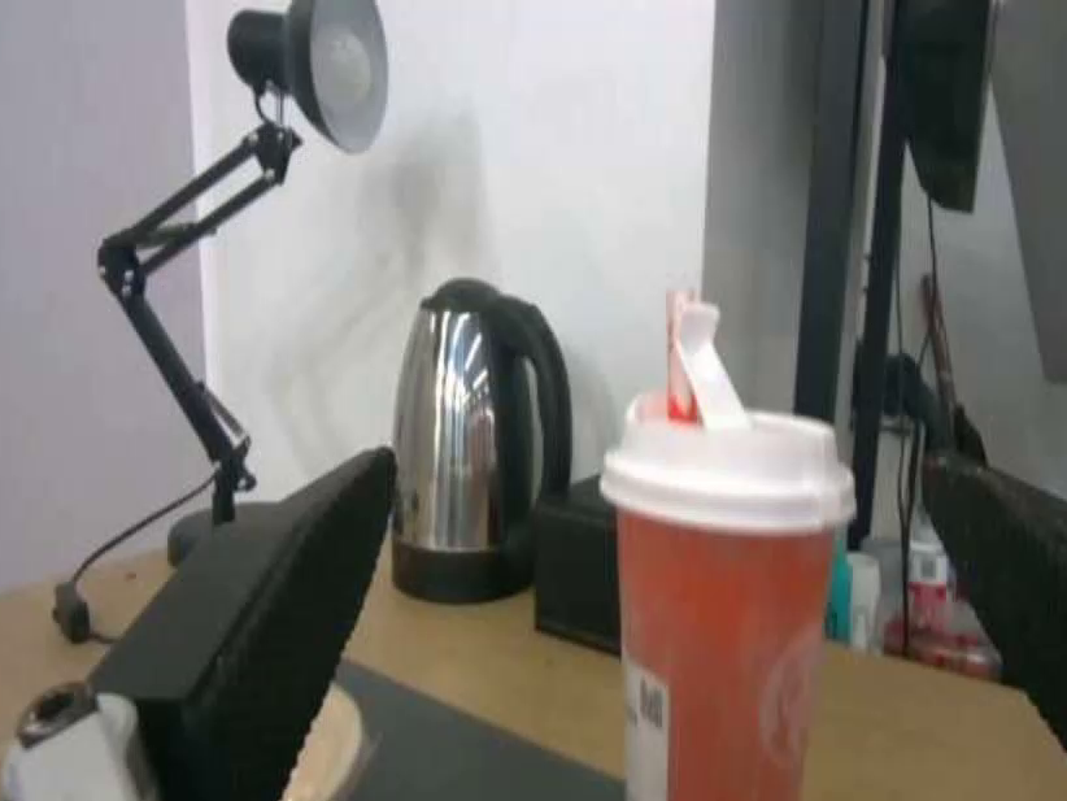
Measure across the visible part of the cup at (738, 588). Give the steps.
True span ≈ 6.5 cm
Opposite edges: (621, 588), (827, 588)
Apparent span = 827 − 621 = 206 px
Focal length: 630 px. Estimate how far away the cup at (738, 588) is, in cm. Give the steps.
Depth = focal length × true span ÷ apparent span = 630 × 6.5 ÷ 206 = 19.9 cm
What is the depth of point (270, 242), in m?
0.924
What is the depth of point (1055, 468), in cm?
229.1
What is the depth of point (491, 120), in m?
0.702
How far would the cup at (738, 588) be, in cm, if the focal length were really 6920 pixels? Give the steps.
Depth = focal length × true span ÷ apparent span = 6920 × 6.5 ÷ 206 = 218.3 cm
